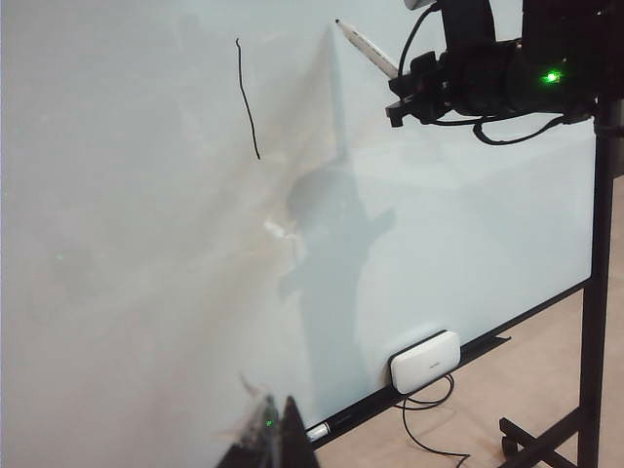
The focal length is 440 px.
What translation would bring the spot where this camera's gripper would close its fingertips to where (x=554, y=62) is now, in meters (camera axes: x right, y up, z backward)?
(0.172, 0.158, -0.214)

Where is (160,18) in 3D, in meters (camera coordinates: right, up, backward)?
(-0.159, 0.216, -0.442)

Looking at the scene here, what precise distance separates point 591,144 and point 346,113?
0.530 metres

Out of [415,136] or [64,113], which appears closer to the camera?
[64,113]

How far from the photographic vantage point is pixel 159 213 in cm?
48.1

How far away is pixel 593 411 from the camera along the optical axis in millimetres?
1038

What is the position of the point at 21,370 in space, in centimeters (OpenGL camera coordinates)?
(-30.2, -13.7, -44.9)

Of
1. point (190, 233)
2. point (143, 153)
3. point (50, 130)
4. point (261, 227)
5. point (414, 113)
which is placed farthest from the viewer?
point (261, 227)

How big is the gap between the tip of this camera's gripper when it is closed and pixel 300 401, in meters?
0.566

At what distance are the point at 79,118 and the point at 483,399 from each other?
157.0cm

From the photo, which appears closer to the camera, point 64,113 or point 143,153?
point 64,113

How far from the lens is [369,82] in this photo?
56.9 centimetres

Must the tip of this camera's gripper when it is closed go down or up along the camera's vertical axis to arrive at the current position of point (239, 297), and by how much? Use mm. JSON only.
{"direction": "down", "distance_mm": 40}

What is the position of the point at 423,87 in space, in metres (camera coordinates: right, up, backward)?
(0.090, 0.130, -0.389)

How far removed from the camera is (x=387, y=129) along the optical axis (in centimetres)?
59.8

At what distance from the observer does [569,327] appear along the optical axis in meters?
1.878

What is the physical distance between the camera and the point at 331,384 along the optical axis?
2.124ft

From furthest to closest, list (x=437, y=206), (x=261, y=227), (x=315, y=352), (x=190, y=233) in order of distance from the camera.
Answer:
(x=437, y=206) > (x=315, y=352) > (x=261, y=227) > (x=190, y=233)

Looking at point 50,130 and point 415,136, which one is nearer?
point 50,130

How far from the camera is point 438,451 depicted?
140.3cm

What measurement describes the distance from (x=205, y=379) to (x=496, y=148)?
550 mm

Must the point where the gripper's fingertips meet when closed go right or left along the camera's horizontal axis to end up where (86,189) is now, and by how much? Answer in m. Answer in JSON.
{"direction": "left", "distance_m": 0.224}

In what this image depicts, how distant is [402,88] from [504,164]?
0.383 metres

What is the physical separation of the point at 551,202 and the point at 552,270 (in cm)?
13.7

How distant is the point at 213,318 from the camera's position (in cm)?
53.7

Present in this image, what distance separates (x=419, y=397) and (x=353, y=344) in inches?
44.77

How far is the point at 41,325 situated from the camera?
449 mm
